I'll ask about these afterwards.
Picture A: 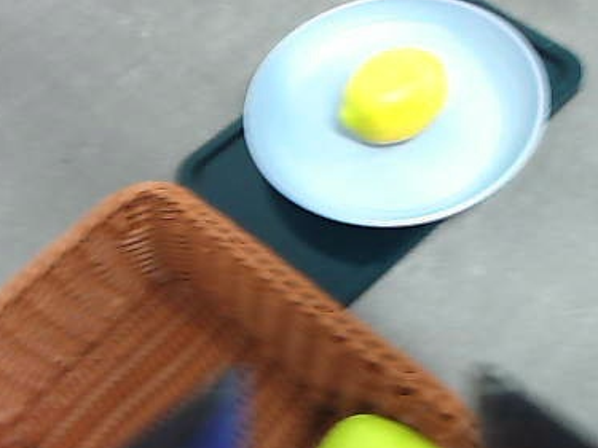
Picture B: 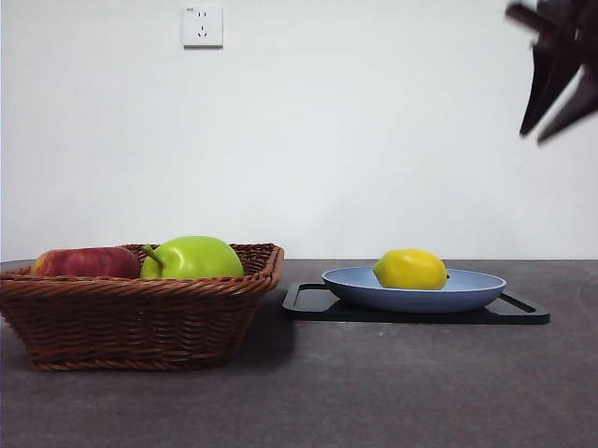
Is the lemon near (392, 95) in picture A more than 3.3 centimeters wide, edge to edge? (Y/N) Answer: Y
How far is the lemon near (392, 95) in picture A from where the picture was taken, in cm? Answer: 46.1 centimeters
